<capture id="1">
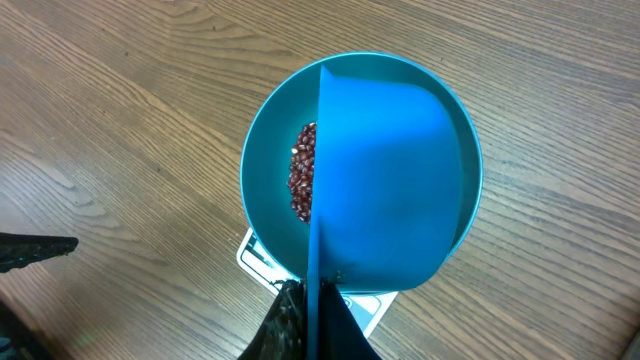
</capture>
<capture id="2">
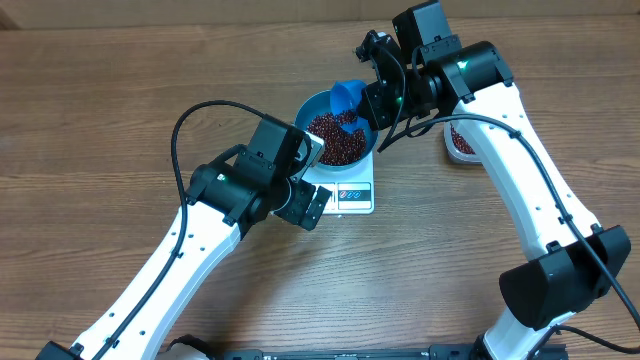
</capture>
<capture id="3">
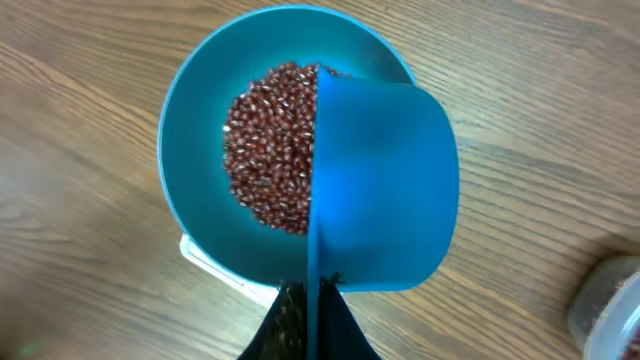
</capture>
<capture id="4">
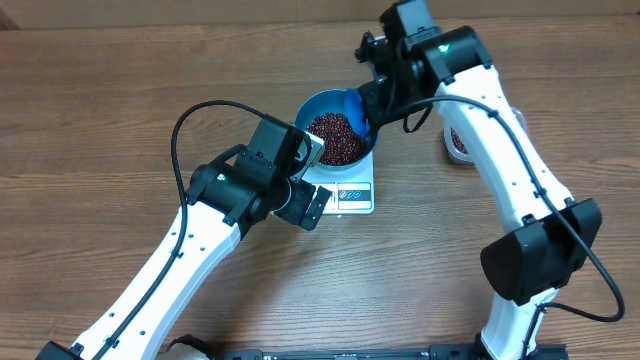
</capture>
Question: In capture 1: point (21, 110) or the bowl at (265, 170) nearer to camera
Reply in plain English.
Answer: The bowl at (265, 170) sits closer.

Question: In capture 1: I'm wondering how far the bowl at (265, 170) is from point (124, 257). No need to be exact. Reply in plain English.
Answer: I get 10 inches.

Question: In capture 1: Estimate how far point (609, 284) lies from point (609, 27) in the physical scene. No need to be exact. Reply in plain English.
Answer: Close to 8 inches.

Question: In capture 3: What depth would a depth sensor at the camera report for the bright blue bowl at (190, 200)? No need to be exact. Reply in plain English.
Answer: Somewhere near 9 inches.

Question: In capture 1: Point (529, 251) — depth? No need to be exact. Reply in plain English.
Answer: I'd say 11 inches.

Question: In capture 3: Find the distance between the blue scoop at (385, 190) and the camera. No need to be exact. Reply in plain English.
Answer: Roughly 4 inches.

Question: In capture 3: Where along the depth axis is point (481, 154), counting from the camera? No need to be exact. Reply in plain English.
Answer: It's roughly 10 inches from the lens.

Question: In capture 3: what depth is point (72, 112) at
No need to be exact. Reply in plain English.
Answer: The camera is 13 inches from point (72, 112).

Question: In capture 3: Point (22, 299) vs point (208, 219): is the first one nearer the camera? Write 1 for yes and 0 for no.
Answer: 0

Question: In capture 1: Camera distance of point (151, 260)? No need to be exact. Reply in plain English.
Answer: Point (151, 260) sits about 15 inches away.

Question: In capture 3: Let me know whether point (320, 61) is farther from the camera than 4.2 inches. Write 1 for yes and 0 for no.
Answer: 1

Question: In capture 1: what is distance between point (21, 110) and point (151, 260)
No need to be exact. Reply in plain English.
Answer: Somewhere around 13 inches.

